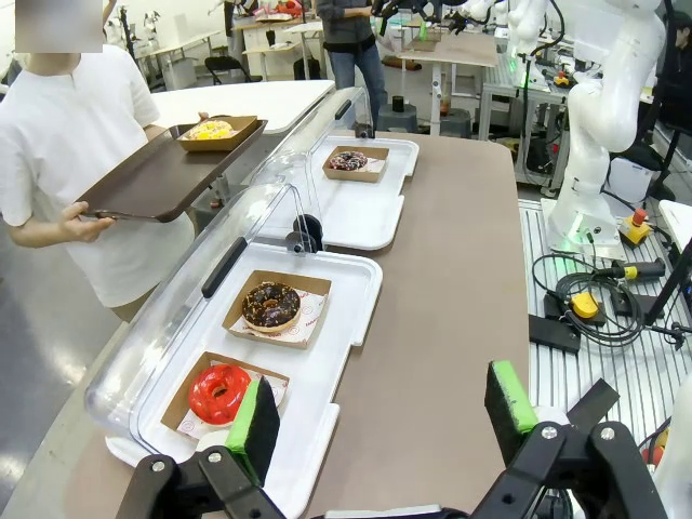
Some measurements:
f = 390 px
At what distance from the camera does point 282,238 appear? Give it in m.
Relative to the camera, point 282,238 sits at a depth of 0.763 meters.
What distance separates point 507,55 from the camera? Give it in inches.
In this image, the depth of point 507,55 is roughly 97.7 inches.
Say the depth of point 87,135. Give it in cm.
Point 87,135 appears at a camera distance of 56.2 centimeters.
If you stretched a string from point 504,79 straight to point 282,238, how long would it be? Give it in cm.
From point 504,79 to point 282,238 it is 209.9 centimeters.
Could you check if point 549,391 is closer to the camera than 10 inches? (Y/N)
N.
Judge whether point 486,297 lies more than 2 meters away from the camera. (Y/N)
N.
